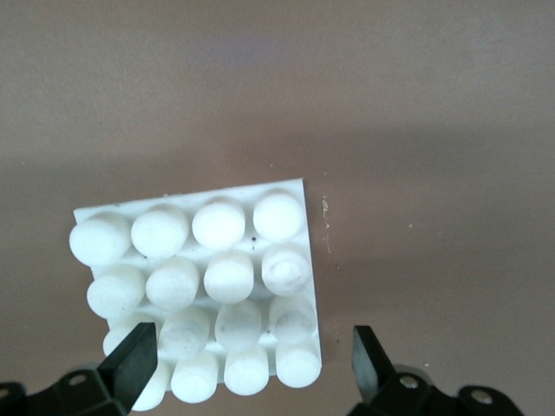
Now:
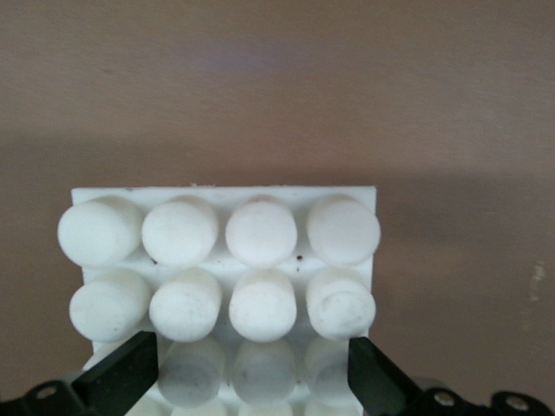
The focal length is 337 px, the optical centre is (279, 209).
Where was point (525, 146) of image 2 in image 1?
[284, 108]
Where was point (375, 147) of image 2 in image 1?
[164, 131]
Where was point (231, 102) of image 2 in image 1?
[41, 116]
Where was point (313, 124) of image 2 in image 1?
[110, 121]
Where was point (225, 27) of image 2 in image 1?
[17, 57]
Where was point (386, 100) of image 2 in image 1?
[161, 93]
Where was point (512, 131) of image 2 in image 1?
[269, 98]
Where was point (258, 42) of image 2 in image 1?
[47, 65]
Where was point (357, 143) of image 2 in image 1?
[149, 130]
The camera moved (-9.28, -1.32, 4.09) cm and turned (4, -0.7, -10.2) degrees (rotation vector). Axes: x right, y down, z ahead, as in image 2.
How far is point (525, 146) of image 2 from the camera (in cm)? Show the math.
In image 1: (284, 108)
Lens distortion: small
Corrected for the turn = (284, 108) rotated by (-4, 0.7, 10.2) degrees = (303, 136)
Shift in x = 303 - 525 = -222 px
Pixels from centre = 303 - 279 = 24 px
Depth = (focal length * move right - pixels from centre * move ahead) / shift = (337 * (-9.28) - 24 * 4.09) / (-222) = (-3127.36 - 98.16) / (-222) = -3225.52 / (-222) = 14.5 cm
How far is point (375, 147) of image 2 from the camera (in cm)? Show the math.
In image 1: (164, 131)
Lens distortion: small
Corrected for the turn = (164, 131) rotated by (-4, 0.7, 10.2) degrees = (184, 137)
Shift in x = 184 - 375 = -191 px
Pixels from centre = 184 - 279 = -95 px
Depth = (focal length * move right - pixels from centre * move ahead) / shift = (337 * (-9.28) - (-95) * 4.09) / (-191) = (-3127.36 - (-388.55)) / (-191) = -2738.81 / (-191) = 14.3 cm
